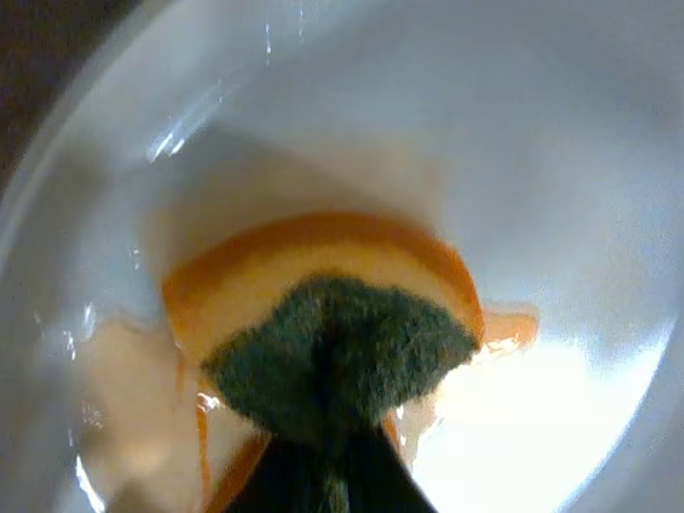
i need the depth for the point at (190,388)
The depth is 92 mm.
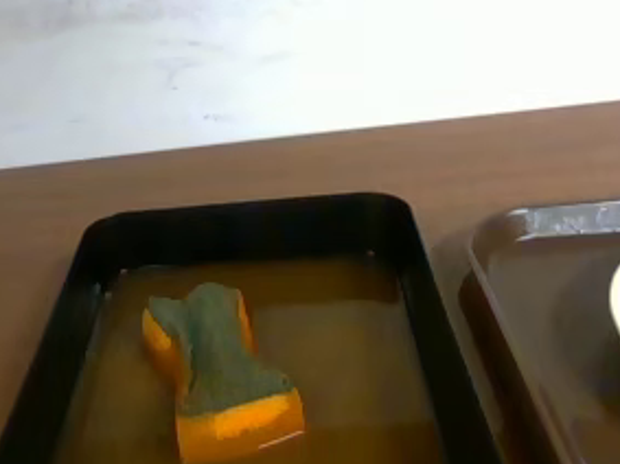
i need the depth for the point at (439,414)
The depth is 324 mm.
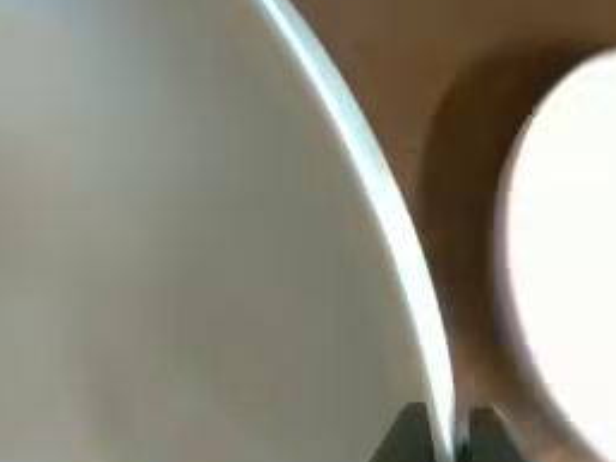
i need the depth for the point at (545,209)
The depth is 324 mm.
